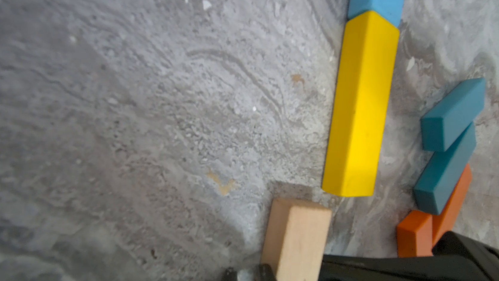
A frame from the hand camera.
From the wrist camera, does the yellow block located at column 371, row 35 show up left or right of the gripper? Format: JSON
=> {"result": "right"}
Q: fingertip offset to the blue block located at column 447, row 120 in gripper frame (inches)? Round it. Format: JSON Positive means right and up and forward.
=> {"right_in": 6, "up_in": 2, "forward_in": 4}
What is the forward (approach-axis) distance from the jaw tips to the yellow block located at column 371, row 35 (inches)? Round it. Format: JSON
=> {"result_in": 2}
